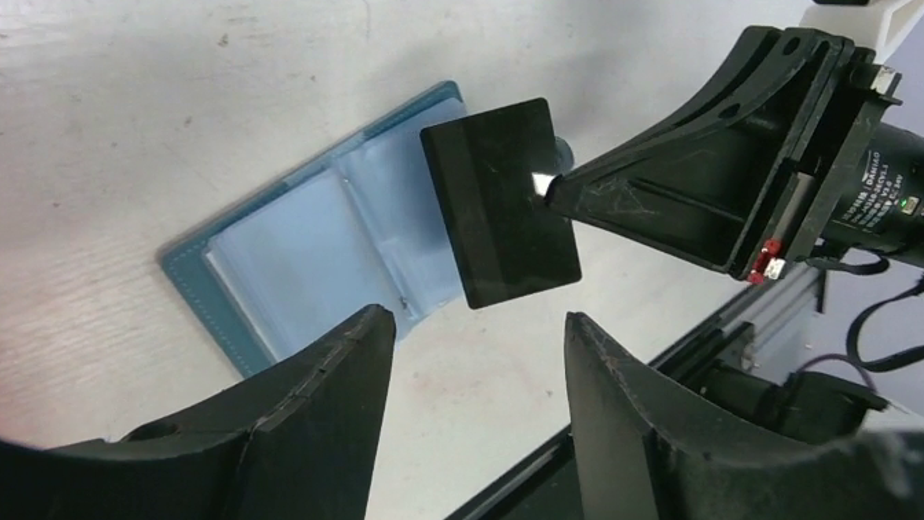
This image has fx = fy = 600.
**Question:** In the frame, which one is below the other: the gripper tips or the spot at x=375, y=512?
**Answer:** the spot at x=375, y=512

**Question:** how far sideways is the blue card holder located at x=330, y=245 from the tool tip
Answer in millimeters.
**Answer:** left by 71mm

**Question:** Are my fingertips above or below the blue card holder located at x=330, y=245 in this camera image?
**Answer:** below

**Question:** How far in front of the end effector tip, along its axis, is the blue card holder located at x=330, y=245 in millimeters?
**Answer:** 92mm

